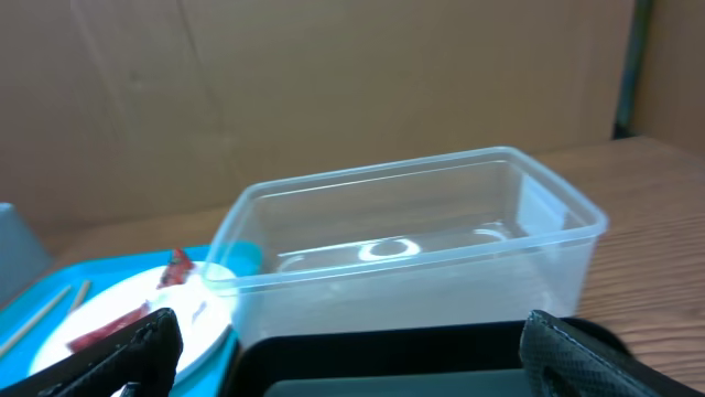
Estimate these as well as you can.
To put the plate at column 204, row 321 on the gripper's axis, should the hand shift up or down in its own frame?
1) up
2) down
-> 2
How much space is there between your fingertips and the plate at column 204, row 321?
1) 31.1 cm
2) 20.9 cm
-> 1
